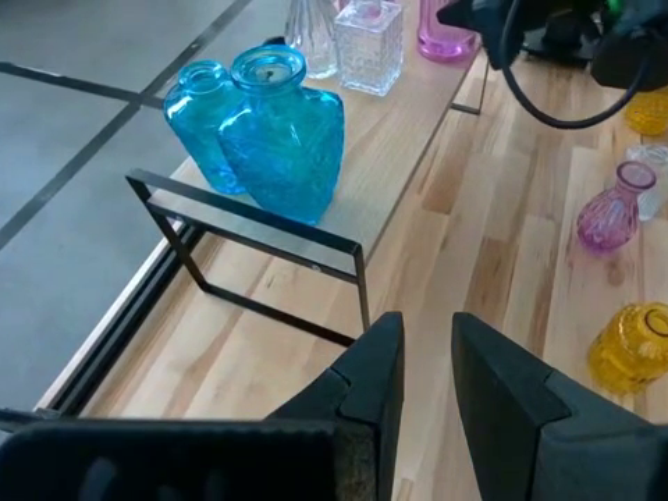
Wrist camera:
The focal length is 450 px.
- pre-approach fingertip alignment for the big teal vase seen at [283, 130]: left 7.9 centimeters; up 3.2 centimeters
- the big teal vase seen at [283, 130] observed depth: 28.3 centimeters
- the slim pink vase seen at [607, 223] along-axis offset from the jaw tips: 36.3 centimeters
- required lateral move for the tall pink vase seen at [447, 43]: right
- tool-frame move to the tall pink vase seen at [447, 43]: right 4.6 centimeters; up 10.2 centimeters; forward 42.5 centimeters
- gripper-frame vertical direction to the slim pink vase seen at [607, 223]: down
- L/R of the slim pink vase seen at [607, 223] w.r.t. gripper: right
